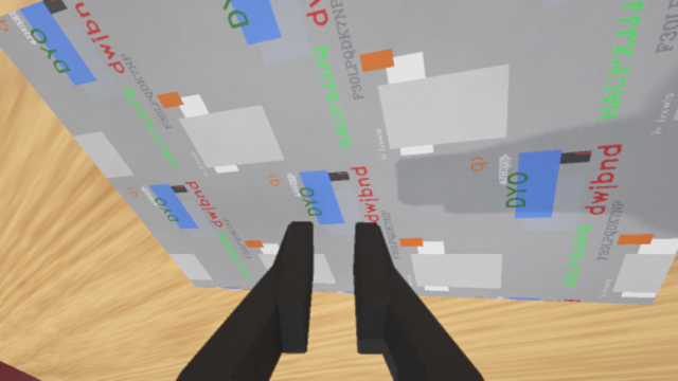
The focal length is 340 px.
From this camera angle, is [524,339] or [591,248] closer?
[591,248]

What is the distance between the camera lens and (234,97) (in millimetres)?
121

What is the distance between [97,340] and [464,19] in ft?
1.556

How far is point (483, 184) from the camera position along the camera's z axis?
4.78 inches

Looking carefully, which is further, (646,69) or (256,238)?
(256,238)

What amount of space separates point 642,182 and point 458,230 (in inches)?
2.34

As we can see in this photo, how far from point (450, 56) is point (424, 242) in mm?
78

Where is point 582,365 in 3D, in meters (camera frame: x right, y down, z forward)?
(0.150, 0.108, 0.210)

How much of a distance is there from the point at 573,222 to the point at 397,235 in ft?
0.211

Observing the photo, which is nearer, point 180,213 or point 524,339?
point 180,213

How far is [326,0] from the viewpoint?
3.72 inches

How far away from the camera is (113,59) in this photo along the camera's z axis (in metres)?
0.122

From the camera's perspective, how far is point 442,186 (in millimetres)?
126

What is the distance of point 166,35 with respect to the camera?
0.112 meters

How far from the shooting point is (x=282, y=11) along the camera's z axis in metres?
0.099

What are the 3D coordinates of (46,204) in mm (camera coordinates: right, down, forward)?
(-195, 10, 228)

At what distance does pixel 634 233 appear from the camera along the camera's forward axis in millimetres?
120
